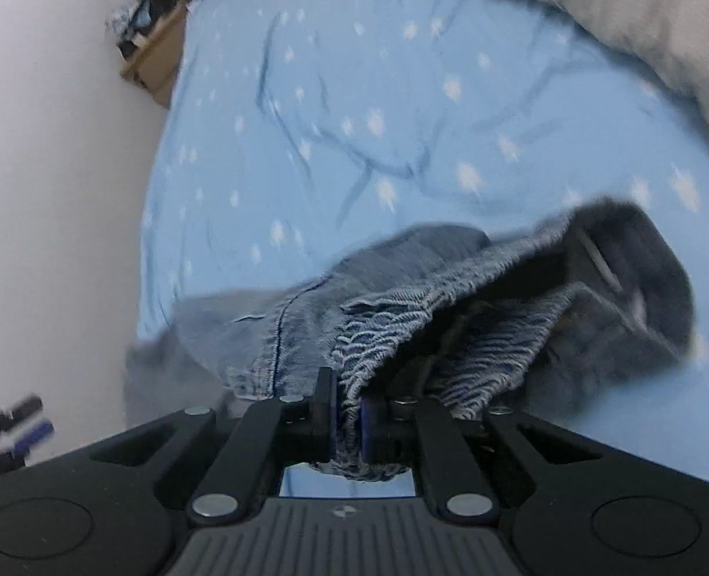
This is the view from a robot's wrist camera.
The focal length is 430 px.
Is the surface at (306, 261) in front of the surface at (189, 77), as seen from the camera? Yes or no?
Answer: yes
Which one is deeper in the image, the sheet at (349, 68) or the surface at (230, 473)? Answer in a sentence.
Answer: Seen from the camera, of the surface at (230, 473) and the sheet at (349, 68) the further one is the sheet at (349, 68).
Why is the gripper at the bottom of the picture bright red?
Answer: It isn't red; it's black.
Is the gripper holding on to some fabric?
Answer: Yes, its jaws are pinching a piece of denim fabric.
ok so the surface at (193, 54) and the surface at (312, 192), which one is further away from the camera in this shot
Answer in a sentence.
Answer: In this photo, of the surface at (193, 54) and the surface at (312, 192), the more distant one is the surface at (193, 54).
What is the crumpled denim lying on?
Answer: The denim is lying on a light blue sheet with a white pattern.
What is the true 3D distance from the sheet at (349, 68) to the surface at (312, 192)? No need to be exact. Answer in a sentence.
Answer: The estimated distance from the surface at (312, 192) to the sheet at (349, 68) is 9 inches.
